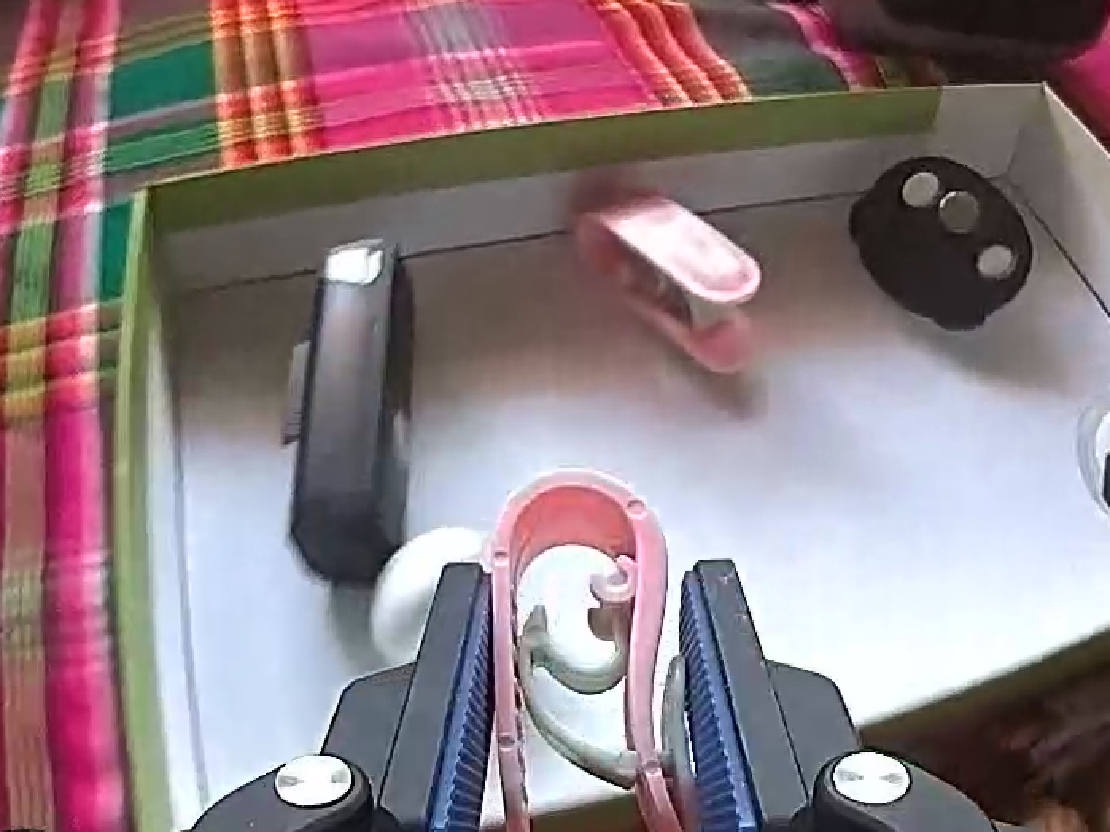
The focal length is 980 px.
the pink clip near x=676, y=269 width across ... 0.03 meters.
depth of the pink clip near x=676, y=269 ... 0.21 meters.
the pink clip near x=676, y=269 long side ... 0.05 meters.
